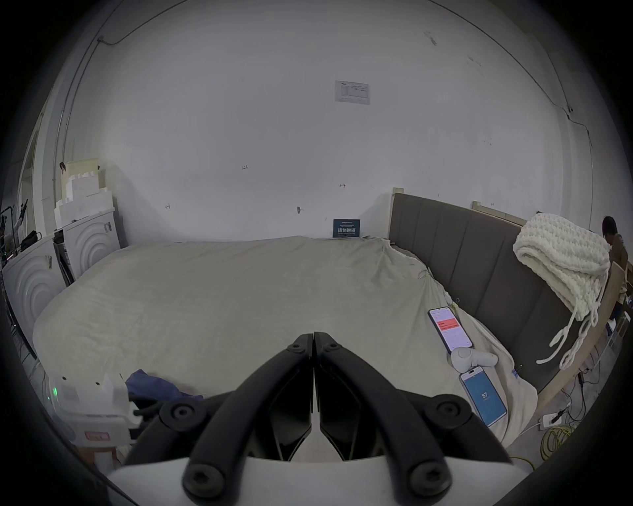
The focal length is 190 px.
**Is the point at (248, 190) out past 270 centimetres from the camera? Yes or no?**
No.

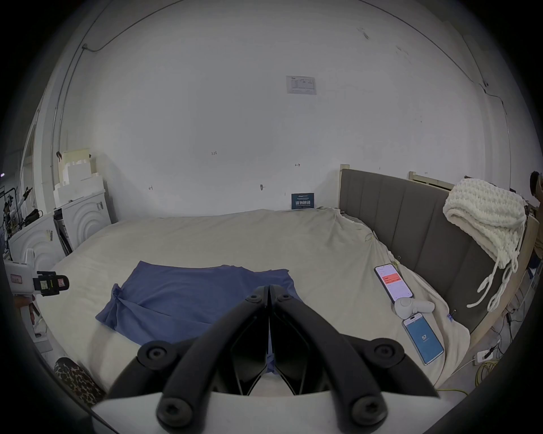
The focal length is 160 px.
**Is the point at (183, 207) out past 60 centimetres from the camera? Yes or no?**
Yes.

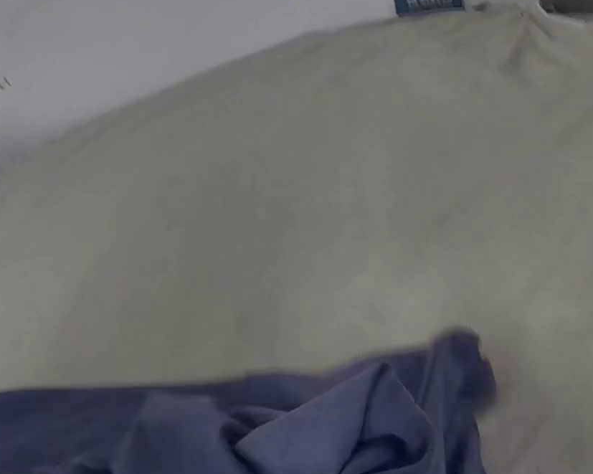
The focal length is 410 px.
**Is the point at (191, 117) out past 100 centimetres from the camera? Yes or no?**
No.

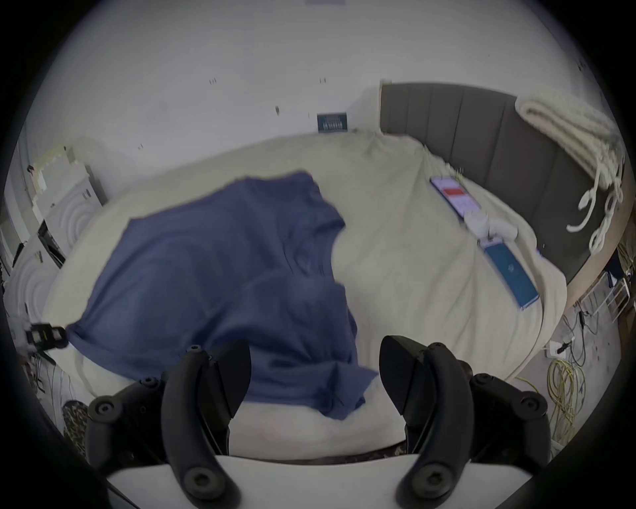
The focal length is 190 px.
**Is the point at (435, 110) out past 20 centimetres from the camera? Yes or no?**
Yes.

